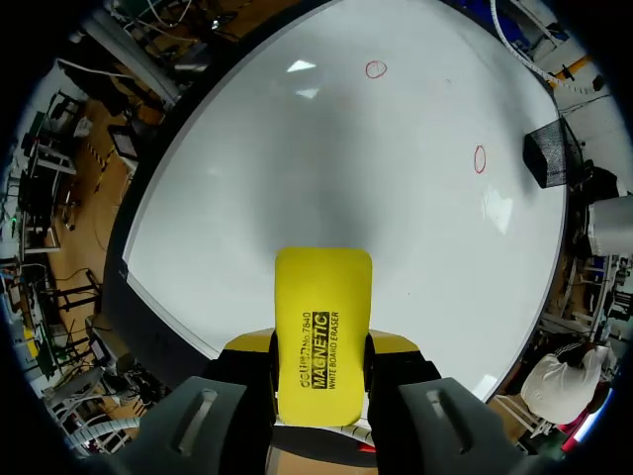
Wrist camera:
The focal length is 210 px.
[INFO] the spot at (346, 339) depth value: 9cm.
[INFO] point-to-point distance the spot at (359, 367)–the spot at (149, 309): 25cm.
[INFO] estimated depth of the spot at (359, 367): 8cm.
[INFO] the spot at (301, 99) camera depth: 18cm.
